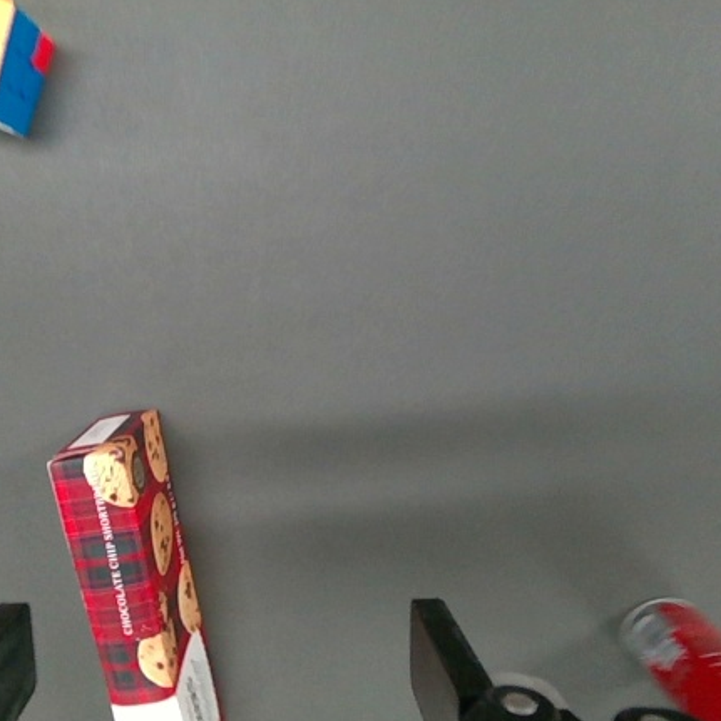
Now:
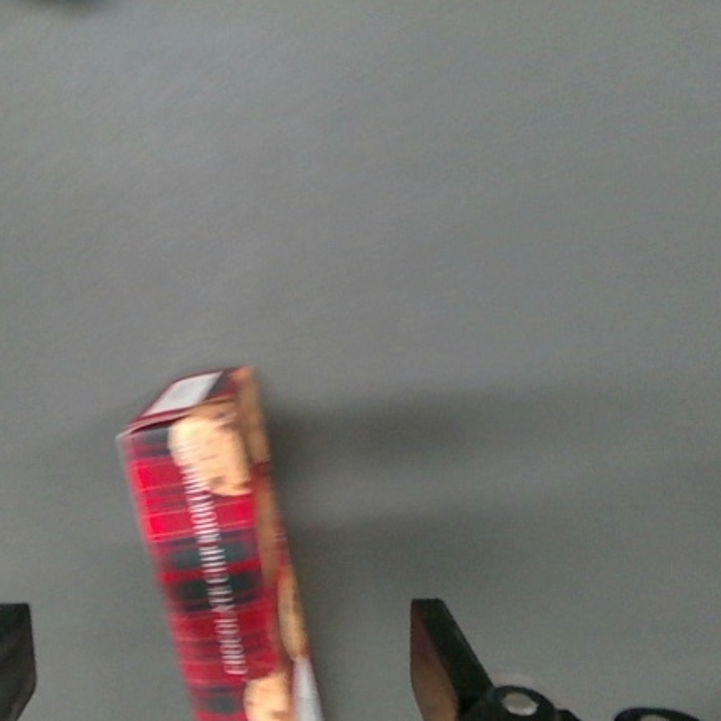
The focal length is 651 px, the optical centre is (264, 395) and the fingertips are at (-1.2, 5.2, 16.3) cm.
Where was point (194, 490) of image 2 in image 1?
[101, 502]
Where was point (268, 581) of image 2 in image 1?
[162, 569]
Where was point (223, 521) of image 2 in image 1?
[120, 524]
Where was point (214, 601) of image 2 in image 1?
[116, 581]
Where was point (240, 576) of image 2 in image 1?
[133, 564]
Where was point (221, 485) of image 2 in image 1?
[117, 500]
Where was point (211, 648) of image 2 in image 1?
[113, 615]
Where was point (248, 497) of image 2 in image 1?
[139, 508]
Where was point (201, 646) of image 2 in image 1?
[106, 614]
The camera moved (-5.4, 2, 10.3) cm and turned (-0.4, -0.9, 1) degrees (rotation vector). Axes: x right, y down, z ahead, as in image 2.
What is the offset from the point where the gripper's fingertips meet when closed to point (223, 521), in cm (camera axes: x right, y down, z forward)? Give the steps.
Same point in image 1: (120, 524)
Lens distortion: small
With the camera's turn undone = (120, 524) rotated by (0.4, 0.9, -1) degrees = (133, 521)
Parallax in x = 133 - 223 = -90 px
Pixels from centre = 133 - 264 = -131 px
Depth = (focal length · move right - pixels from centre · move ahead) / parallax = (651 · (-5.4) - (-131) · 10.3) / (-90) = (-3515.4 - (-1349.3)) / (-90) = -2166.1 / (-90) = 24.1 cm
Right of the camera = (x - centre x) · depth / focal length = (223 - 264) · 24.1 / 651 = -1.5 cm
Down from the camera = (y - centre y) · depth / focal length = (521 - 395) · 24.1 / 651 = 4.7 cm
From the fingertips = (right, down, depth) - fingertips = (-1.5, 4.7, 24.1) - (-1.2, 5.2, 16.3) = (-0.3, -0.5, 7.8) cm
Would closing now pinch that exact spot? no
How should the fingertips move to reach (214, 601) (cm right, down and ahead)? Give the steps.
Same point in image 1: (116, 581)
Lens distortion: small
With the camera's turn undone = (116, 581) rotated by (0.4, 0.9, -1) degrees = (130, 578)
Parallax in x = 130 - 214 = -84 px
Pixels from centre = 130 - 264 = -134 px
Depth = (focal length · move right - pixels from centre · move ahead) / parallax = (651 · (-5.4) - (-134) · 10.3) / (-84) = (-3515.4 - (-1380.2)) / (-84) = -2135.2 / (-84) = 25.4 cm
Right of the camera = (x - centre x) · depth / focal length = (214 - 264) · 25.4 / 651 = -2.0 cm
Down from the camera = (y - centre y) · depth / focal length = (601 - 395) · 25.4 / 651 = 8.0 cm
From the fingertips = (right, down, depth) - fingertips = (-2.0, 8.0, 25.4) - (-1.2, 5.2, 16.3) = (-0.8, 2.8, 9.1) cm
Would closing now pinch that exact spot? no
